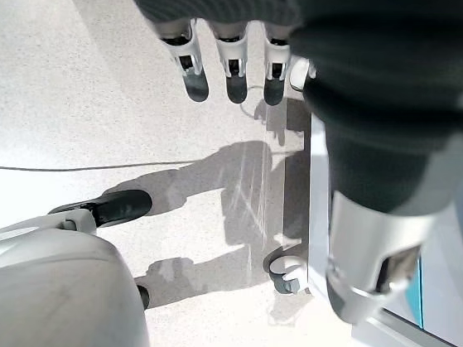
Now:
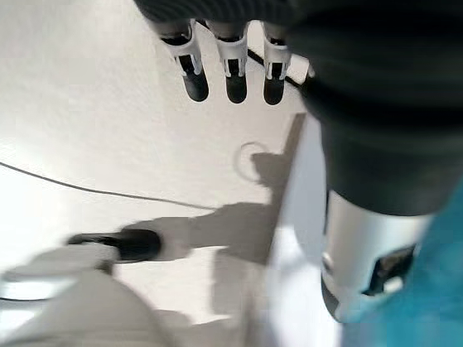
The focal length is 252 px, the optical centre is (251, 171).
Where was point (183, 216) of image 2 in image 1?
[171, 169]
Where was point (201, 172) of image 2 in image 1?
[171, 121]
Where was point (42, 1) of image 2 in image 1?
out of view
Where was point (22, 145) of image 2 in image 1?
out of view
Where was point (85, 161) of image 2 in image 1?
[48, 142]
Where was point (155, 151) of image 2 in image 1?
[115, 112]
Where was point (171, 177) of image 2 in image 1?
[141, 135]
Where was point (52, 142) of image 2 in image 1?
[5, 131]
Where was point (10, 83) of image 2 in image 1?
out of view
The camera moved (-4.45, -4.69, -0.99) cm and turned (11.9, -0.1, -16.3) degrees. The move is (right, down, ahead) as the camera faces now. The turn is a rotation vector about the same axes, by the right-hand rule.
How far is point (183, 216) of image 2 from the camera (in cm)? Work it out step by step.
In image 1: (171, 169)
Lens distortion: small
With the camera's turn undone = (171, 169) rotated by (-11.9, 0.1, 16.3) degrees = (167, 198)
Disparity in y = 198 - 216 = -18 px
Pixels from centre = 198 - 171 = 27 px
Depth = (focal length × move down - pixels from centre × move ahead) / disparity = (252 × (-4.69) - 27 × (-0.99)) / (-18) = (-1181.88 - (-26.73)) / (-18) = -1155.15 / (-18) = 64.2 cm
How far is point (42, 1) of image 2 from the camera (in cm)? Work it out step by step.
In image 1: out of view, so can't triangulate
Depth by eye ≈ 59.7 cm
